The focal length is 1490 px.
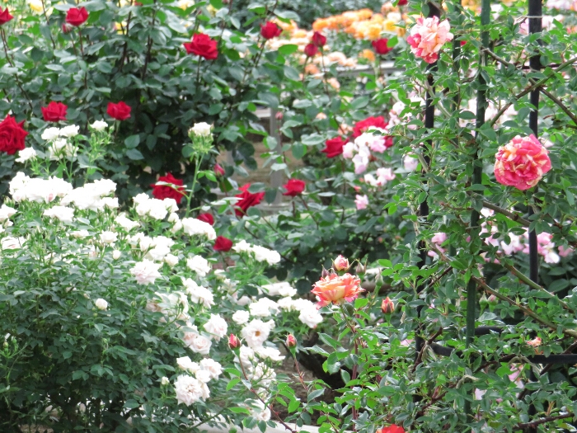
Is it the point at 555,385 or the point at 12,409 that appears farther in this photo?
the point at 12,409

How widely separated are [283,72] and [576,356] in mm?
4073

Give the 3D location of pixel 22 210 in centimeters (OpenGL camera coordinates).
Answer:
(-73, 2, -412)

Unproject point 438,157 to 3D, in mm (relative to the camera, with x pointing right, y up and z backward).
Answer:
(285, 112, -2842)

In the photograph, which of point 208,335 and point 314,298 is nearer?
point 208,335

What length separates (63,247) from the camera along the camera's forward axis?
3.71m

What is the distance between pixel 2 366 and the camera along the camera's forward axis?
3.35 m

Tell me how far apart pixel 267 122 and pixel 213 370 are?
30.8 ft

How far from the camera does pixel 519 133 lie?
7.57 feet

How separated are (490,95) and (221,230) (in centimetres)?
338

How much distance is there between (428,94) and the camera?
2766mm

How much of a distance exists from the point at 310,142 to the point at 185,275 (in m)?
1.83

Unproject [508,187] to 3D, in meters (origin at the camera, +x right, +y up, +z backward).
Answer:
(0.33, 0.04, -2.22)

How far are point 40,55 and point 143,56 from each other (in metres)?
0.42

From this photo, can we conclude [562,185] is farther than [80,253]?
No

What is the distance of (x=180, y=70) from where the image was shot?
6227mm

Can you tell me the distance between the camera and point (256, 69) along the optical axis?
6.23m

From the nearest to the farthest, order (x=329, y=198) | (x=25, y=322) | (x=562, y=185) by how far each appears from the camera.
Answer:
(x=562, y=185) < (x=25, y=322) < (x=329, y=198)

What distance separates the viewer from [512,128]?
2238 mm

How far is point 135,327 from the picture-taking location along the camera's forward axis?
147 inches

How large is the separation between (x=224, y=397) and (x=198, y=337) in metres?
0.17

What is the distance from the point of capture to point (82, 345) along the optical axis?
353cm

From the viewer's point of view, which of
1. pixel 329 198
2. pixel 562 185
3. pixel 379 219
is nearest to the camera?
pixel 562 185
